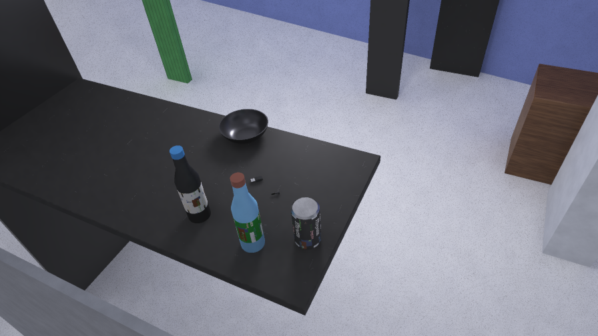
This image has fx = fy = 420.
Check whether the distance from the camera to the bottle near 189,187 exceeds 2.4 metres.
No
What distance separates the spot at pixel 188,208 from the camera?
1.05 metres
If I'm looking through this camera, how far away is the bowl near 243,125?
1.36 metres
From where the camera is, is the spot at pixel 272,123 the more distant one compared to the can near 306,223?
Yes
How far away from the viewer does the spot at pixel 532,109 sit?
2.03 metres
